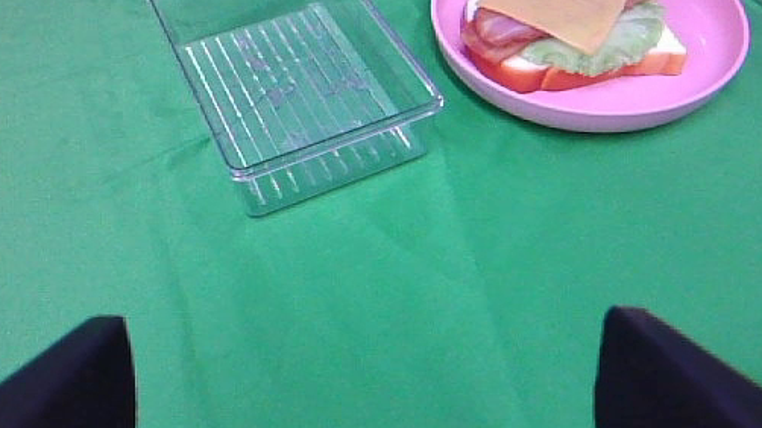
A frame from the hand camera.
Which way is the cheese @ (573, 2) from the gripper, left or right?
right
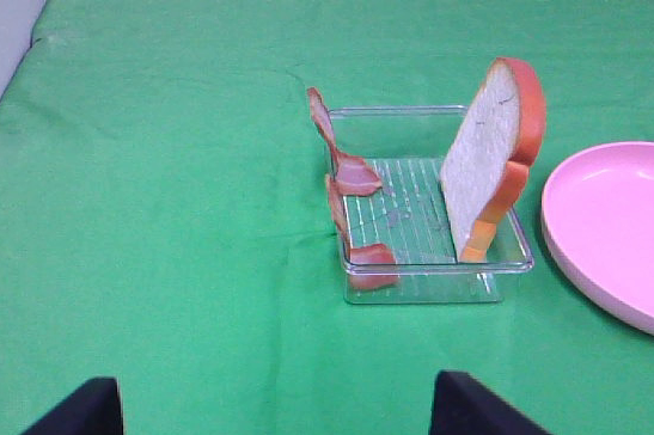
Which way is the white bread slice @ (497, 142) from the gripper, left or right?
right
